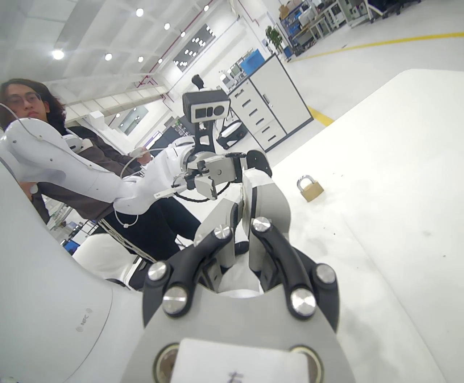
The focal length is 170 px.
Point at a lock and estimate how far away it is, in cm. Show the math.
Pixel: (311, 188)
Opposite edges: (301, 193), (316, 181)
Apparent size = √((316 − 301)² + (193 − 181)²) = 19 px
Real size ≈ 4.1 cm
Depth = focal length × real size ÷ apparent size = 170 × 4.1 ÷ 19 = 36.7 cm
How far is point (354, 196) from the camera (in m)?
0.32
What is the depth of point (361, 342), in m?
0.18
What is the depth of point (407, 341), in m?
0.16
